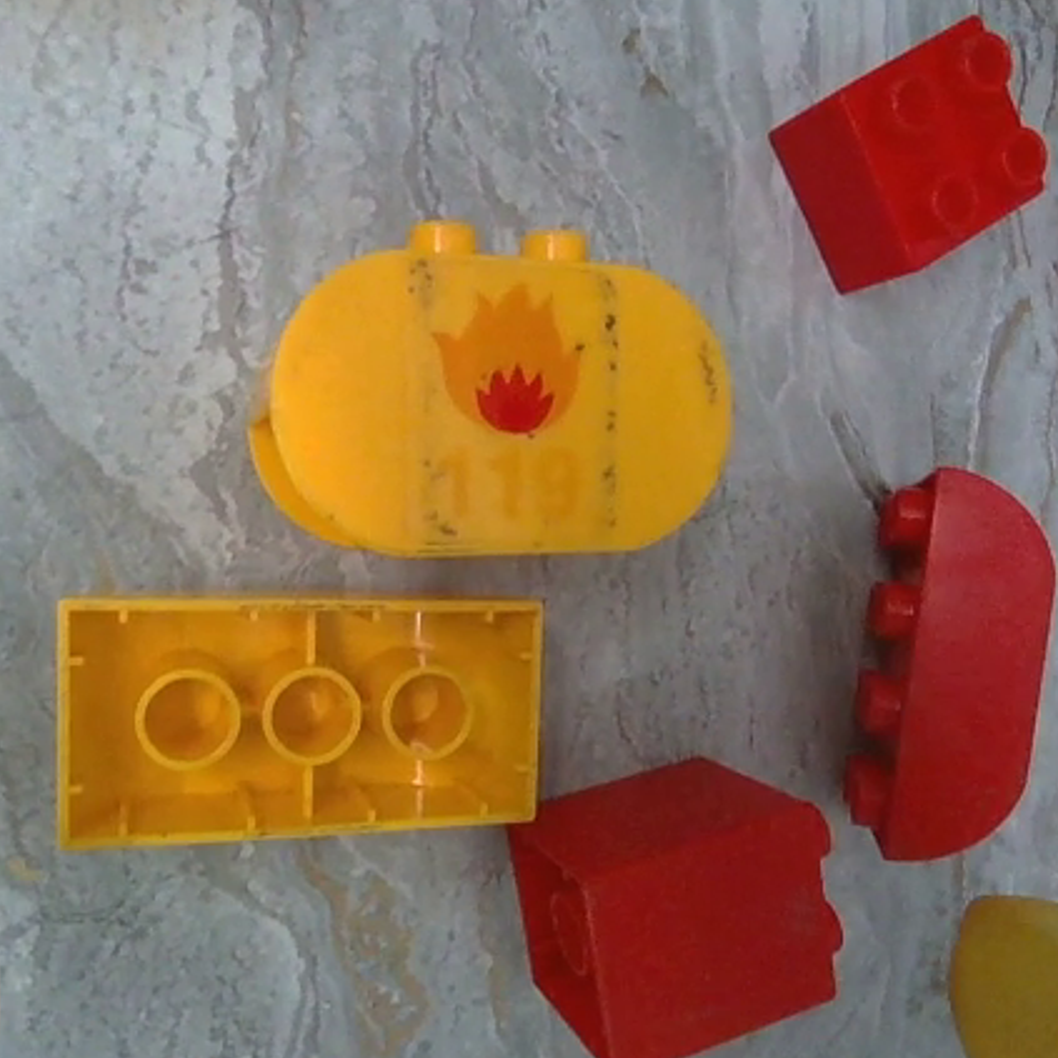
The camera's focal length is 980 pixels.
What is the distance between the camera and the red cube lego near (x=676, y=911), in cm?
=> 13.9 centimeters
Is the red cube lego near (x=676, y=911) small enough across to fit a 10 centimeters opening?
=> yes
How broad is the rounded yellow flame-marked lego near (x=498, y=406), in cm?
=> 3.8 centimeters
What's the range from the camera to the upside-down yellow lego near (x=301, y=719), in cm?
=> 13.5 centimeters
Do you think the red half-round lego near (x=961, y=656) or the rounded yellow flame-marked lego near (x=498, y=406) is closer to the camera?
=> the rounded yellow flame-marked lego
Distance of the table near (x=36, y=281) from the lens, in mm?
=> 136 millimeters
